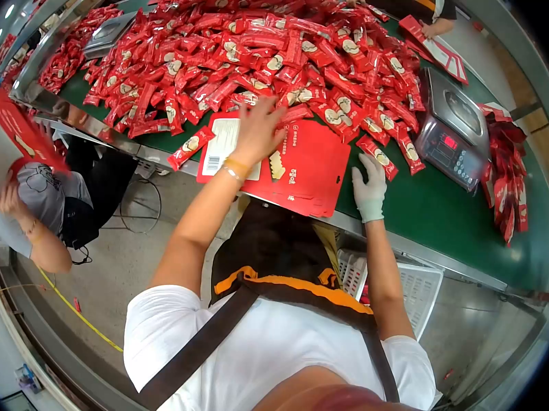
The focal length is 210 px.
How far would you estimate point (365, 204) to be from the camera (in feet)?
1.44

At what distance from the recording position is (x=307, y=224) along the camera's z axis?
2.027 feet

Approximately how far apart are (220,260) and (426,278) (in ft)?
3.28

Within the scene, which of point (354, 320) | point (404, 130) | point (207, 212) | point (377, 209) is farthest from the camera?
point (404, 130)

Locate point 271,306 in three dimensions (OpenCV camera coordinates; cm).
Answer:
(-0.2, 12.9, 24.7)

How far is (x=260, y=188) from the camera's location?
0.51 metres

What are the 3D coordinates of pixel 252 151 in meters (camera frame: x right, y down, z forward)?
(-0.042, -0.106, 0.401)

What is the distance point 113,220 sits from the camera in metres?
1.16

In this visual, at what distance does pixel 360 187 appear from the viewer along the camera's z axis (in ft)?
1.46

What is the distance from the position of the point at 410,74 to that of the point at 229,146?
57.0cm

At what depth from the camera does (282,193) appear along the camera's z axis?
1.632 ft

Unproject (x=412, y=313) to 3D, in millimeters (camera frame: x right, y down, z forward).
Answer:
(733, 552, 813)

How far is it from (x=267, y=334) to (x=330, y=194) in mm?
361

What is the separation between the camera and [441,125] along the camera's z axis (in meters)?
0.44

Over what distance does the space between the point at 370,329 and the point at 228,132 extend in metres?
0.52

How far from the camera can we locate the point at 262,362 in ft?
0.54

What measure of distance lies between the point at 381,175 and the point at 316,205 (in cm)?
17.0

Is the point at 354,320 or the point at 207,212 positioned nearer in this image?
the point at 354,320

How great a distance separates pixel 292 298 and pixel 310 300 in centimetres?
2.7

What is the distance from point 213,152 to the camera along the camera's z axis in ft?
1.66

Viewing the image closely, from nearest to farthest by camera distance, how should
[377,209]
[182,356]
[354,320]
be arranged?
[182,356] < [354,320] < [377,209]

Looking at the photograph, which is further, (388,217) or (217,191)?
(388,217)
